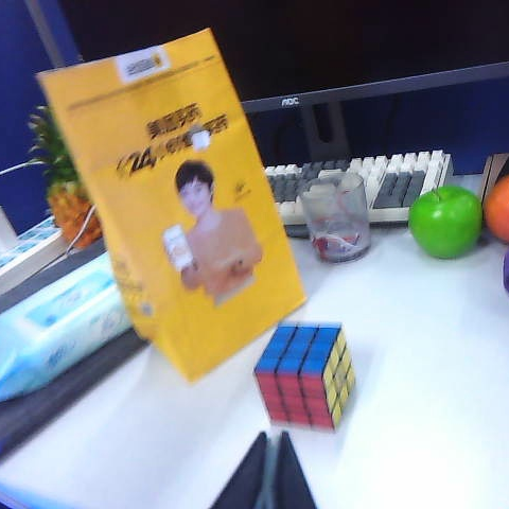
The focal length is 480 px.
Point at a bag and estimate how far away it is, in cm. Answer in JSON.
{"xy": [153, 122], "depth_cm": 39.1}
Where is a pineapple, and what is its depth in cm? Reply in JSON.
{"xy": [70, 204], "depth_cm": 72.9}
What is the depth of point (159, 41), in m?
0.65
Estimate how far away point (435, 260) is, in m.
0.56
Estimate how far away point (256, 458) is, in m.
0.09
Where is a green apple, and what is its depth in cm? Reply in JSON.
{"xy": [444, 217], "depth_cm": 52.0}
